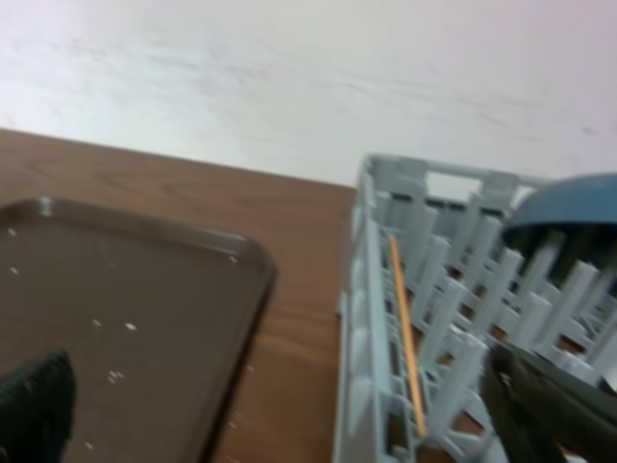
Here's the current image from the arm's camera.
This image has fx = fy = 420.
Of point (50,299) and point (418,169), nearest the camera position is point (50,299).
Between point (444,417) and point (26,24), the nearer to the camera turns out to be point (444,417).
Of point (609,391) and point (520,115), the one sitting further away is point (520,115).
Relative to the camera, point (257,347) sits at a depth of 32.6 centimetres.
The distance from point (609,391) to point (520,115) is 36.4 centimetres.
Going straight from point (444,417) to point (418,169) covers 27.7 centimetres.
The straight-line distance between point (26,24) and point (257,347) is 58.5 centimetres.
